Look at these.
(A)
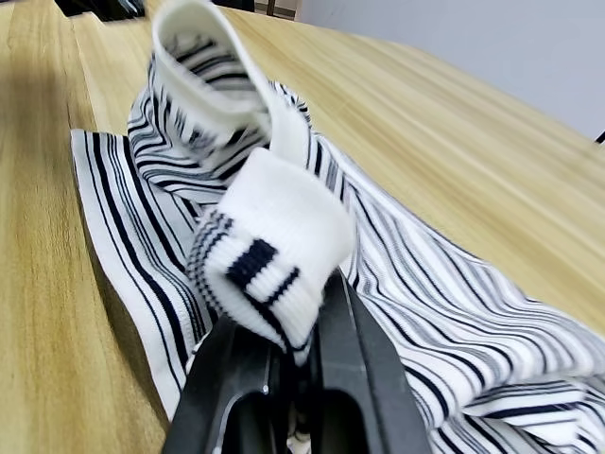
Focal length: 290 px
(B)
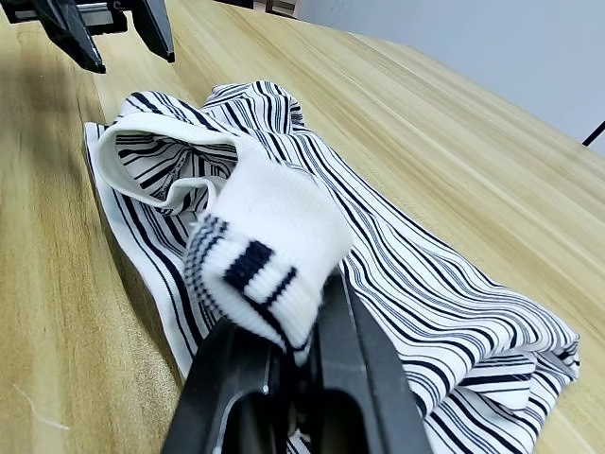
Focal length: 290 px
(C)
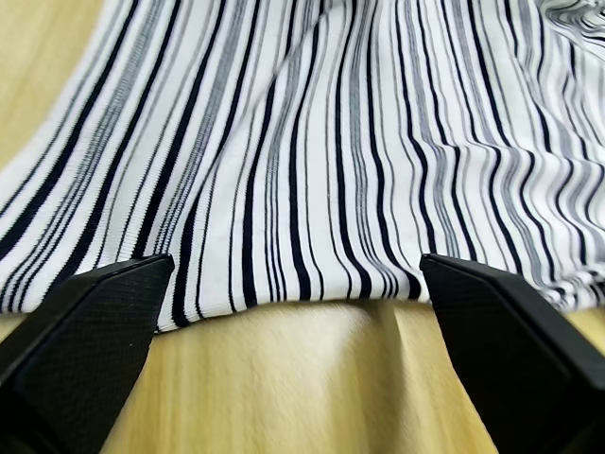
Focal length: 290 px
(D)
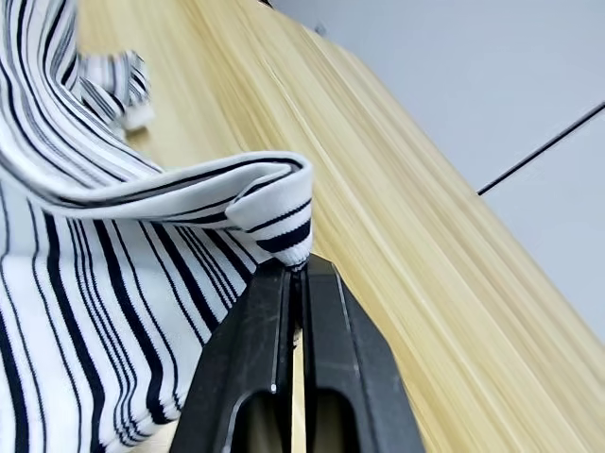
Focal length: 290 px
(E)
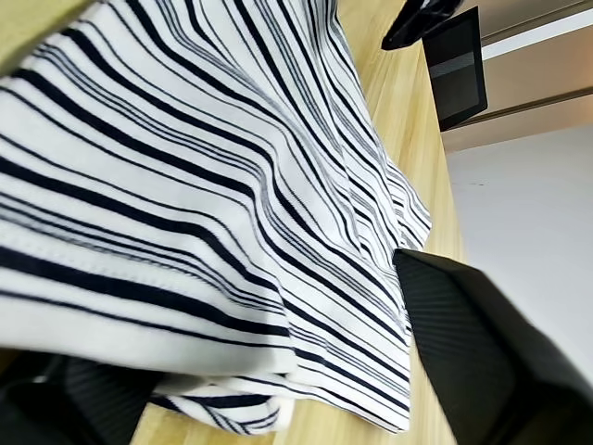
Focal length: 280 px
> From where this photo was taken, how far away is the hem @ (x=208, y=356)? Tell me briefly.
Roughly 0.090 meters from the viewpoint.
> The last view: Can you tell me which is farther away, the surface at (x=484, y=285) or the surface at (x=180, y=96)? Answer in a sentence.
The surface at (x=180, y=96) is the farther one.
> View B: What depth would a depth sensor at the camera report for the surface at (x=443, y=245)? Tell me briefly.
Around 0.231 meters.
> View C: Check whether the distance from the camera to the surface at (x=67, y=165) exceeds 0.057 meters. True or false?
True.
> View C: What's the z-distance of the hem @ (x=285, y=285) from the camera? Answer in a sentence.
It's 0.114 meters away.
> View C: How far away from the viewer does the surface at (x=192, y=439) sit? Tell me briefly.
Around 0.095 meters.
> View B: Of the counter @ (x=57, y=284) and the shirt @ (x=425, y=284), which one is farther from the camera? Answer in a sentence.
The shirt is further away.
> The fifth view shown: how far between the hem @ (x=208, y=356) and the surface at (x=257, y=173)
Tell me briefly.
approx 0.067 meters
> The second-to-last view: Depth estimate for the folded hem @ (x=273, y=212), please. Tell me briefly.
Estimated at 0.072 meters.
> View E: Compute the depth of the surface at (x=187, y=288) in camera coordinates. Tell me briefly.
Depth: 0.086 meters.
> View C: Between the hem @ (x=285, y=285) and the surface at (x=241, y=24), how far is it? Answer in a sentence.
I get 0.158 meters.
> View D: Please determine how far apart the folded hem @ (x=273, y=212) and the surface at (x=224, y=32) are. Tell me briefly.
Looks like 0.531 meters.
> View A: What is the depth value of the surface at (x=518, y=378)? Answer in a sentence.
Its depth is about 0.132 meters.
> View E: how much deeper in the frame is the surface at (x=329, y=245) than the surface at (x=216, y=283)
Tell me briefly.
Around 0.067 meters deeper.
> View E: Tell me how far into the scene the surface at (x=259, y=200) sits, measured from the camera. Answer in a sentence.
The surface at (x=259, y=200) sits about 0.108 meters away.
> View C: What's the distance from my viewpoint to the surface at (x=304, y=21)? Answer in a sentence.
The surface at (x=304, y=21) sits about 0.177 meters away.
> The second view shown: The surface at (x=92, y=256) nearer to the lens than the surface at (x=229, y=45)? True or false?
True.
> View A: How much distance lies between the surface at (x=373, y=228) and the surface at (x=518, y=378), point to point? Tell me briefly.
Around 0.112 meters, point to point.
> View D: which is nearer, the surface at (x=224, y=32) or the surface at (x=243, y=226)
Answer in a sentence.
The nearer one is the surface at (x=243, y=226).
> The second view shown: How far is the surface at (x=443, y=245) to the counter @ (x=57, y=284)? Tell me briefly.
0.249 meters
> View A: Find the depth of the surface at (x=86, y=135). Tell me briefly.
Roughly 0.196 meters from the viewpoint.
